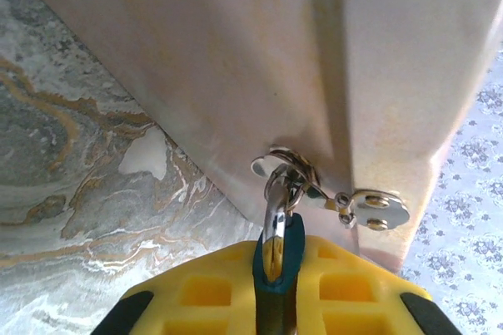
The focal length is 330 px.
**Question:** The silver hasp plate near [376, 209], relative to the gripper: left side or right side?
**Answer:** Aligning the TCP with the silver hasp plate near [376, 209] requires a shift to the right.

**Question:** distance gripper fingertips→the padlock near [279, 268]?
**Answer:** Measured at the fingertips, my distance to the padlock near [279, 268] is 0.8in.

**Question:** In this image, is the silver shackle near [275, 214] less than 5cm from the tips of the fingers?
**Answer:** yes

